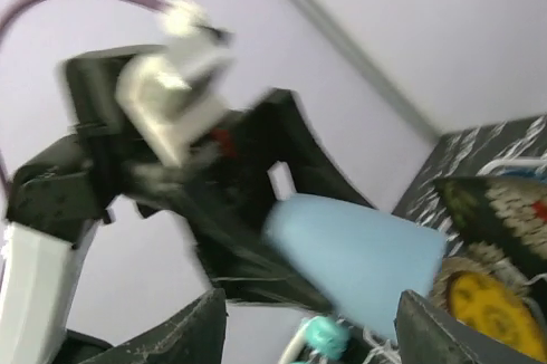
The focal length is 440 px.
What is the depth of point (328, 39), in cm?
91.4
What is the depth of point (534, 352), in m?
0.440
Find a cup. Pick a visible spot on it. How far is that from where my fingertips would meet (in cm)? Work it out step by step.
Where the fingertips would meet: pixel (307, 298), depth ≈ 14.9 cm
Cup: pixel (358, 257), depth ≈ 25.2 cm
Ahead = object depth − fingertip depth = 25.2 − 14.9 = 10.3 cm
Right of the fingertips ≈ 2.8 cm
Down from the fingertips ≈ -1.0 cm
Total distance = √(ahead² + right² + down²) = √(10.3² + 2.8² + (-1.0)²) = 10.7 cm
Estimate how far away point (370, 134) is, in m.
0.974
